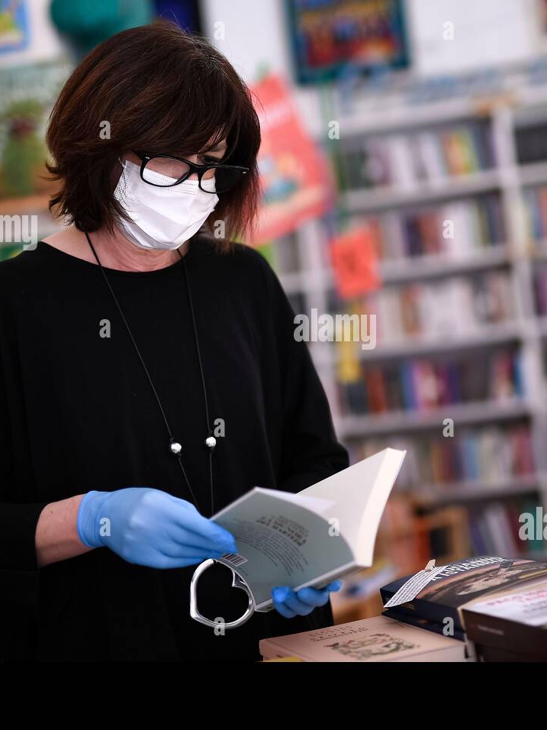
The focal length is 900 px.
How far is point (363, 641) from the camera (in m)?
1.018
